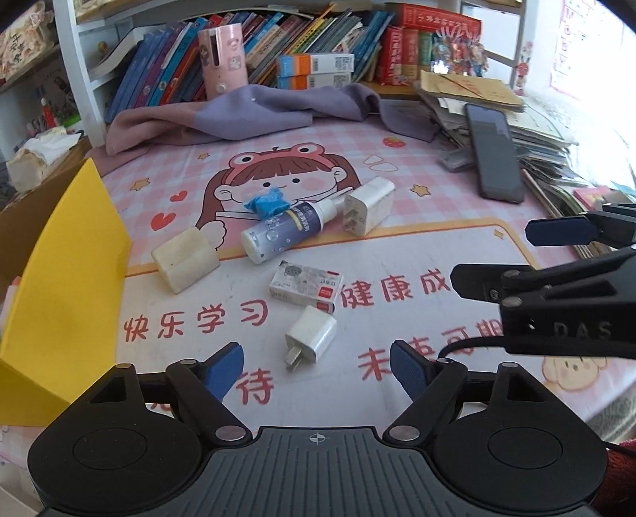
Out of the point at (486,232) and the point at (250,323), the one further from the camera is the point at (486,232).
Along the camera's viewing axis, the point at (201,280) is 261 millimetres out.
The photo places the point at (441,121) at a depth of 401 millimetres.
The camera is separated from the point at (358,69) by 525 millimetres.
When the point at (94,272) and the point at (186,122) are compared by camera distance, the farther is the point at (186,122).
distance from the point at (250,323) to the point at (94,272) is roughly 149 millimetres
A straight line from the point at (358,69) to the point at (201,280) would be 556 millimetres long.
